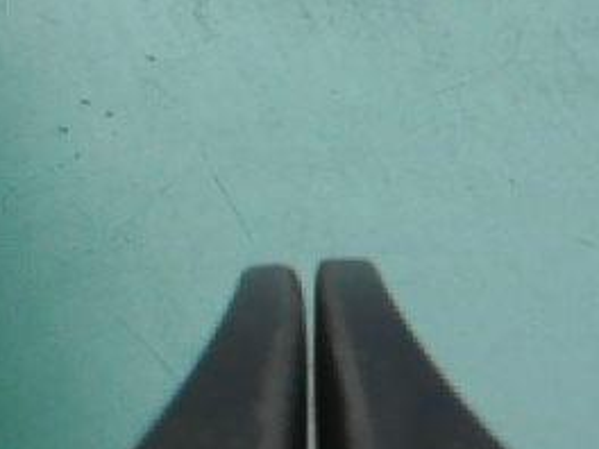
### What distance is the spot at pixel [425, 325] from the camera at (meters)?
about 0.339 meters

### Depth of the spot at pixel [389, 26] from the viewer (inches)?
about 15.5 inches

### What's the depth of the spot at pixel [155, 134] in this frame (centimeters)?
about 37.4 centimeters

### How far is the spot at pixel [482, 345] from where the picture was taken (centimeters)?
about 33.8 centimeters

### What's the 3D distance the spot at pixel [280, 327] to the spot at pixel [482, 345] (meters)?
about 0.244 meters

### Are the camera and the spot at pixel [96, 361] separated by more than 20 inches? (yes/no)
no

